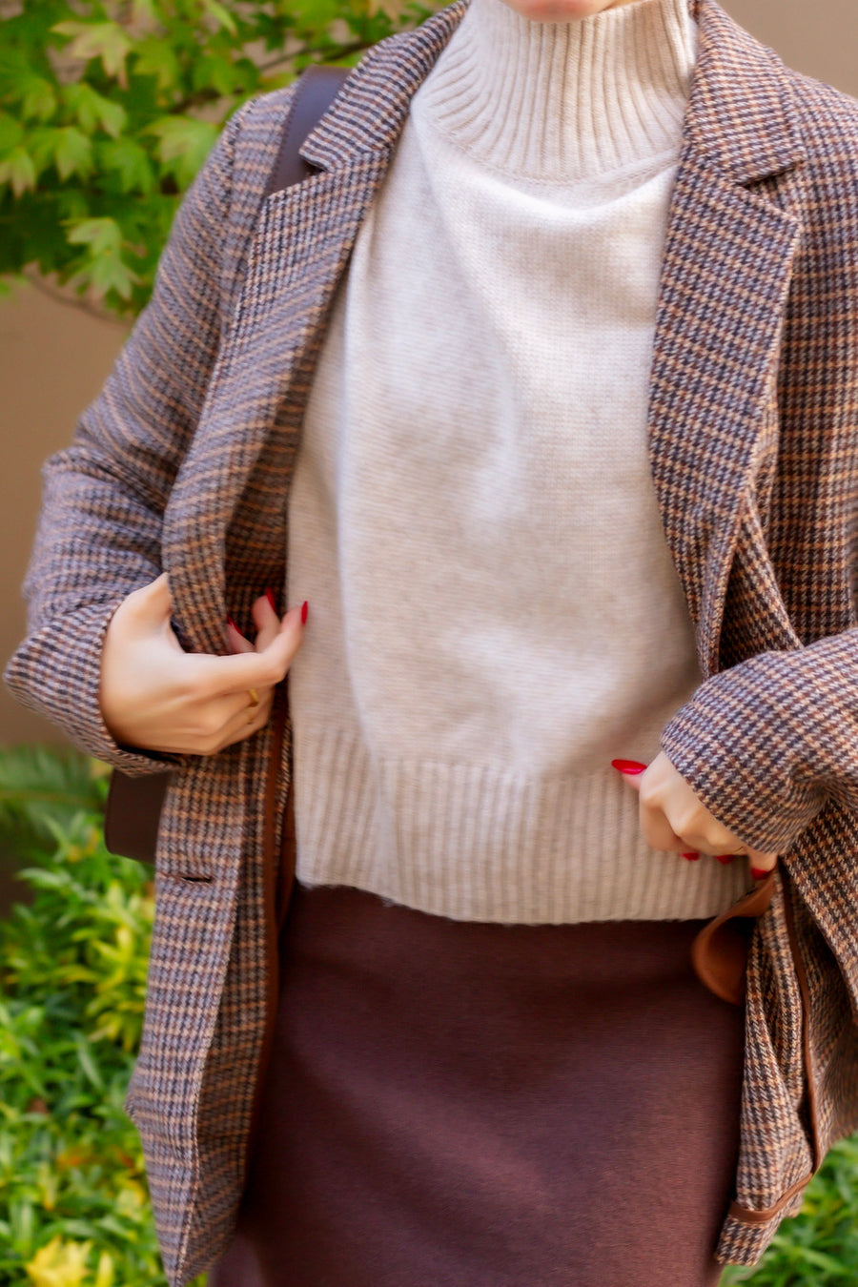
Operator: How far is the blazer cuff at x=751, y=749 from me, looking through this camera (meters)? Reply in plain English.
Robot: The blazer cuff at x=751, y=749 has a depth from the camera of 1.14 m.
Operator: How far is the spot at x=431, y=831 from me, looking through this camera (meters)? Reply in plain English.
Robot: The spot at x=431, y=831 has a depth from the camera of 1.27 m.
Operator: How far is the spot at x=337, y=1043 from me, looking through this camera (meters)? Reply in plain English.
Robot: The spot at x=337, y=1043 has a depth from the camera of 1.32 m.
Operator: How far is the spot at x=459, y=909 from me, looking through this camera (meters)? Reply in plain English.
Robot: The spot at x=459, y=909 has a depth from the camera of 1.28 m.
